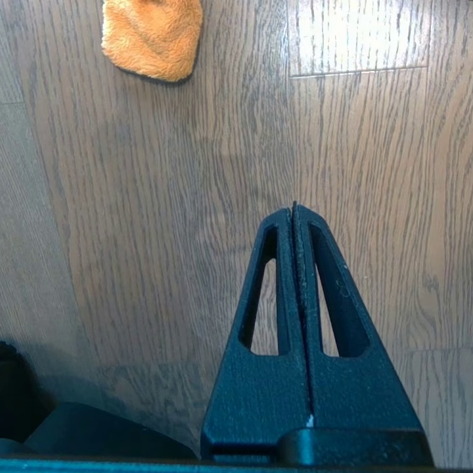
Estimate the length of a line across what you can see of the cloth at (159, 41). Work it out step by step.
Real size ≈ 8.7 cm
Opposite edges: (102, 41), (198, 41)
Size in the image = 198 - 102 = 96 px
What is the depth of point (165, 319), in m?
0.483
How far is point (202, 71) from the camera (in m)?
0.387
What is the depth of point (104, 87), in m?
0.393
